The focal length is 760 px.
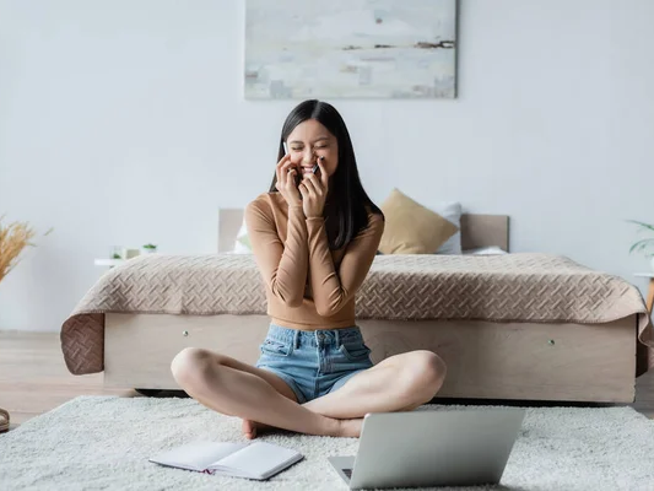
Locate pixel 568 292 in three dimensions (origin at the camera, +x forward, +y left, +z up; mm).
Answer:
(2435, -770, -150)

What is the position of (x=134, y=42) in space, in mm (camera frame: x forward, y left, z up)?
(4541, 1150, 1212)

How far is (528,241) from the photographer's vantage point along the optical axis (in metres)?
4.37

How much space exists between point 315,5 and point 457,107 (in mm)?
1007

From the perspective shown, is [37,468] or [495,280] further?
[495,280]

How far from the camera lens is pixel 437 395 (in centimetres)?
254

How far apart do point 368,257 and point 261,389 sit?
0.47 m

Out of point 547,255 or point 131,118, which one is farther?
point 131,118

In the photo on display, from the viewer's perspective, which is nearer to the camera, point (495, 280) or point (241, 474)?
point (241, 474)

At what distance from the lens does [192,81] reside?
4524 mm

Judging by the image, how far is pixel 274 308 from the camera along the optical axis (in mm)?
2081

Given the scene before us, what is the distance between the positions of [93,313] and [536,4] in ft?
10.2

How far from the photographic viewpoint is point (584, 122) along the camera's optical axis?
4330mm

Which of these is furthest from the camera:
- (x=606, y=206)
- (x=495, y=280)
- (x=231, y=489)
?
(x=606, y=206)

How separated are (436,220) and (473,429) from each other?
265 cm

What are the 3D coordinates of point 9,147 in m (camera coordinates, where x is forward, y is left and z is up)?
(4.58, 1.92, 0.59)

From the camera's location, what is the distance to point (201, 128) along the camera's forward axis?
14.8 ft

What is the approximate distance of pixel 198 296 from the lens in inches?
99.4

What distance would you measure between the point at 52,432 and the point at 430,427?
3.51ft

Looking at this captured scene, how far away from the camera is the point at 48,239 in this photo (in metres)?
4.54

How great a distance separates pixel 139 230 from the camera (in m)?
4.51

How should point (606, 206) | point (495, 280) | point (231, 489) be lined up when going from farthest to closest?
point (606, 206) > point (495, 280) > point (231, 489)

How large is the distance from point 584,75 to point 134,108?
8.60 ft
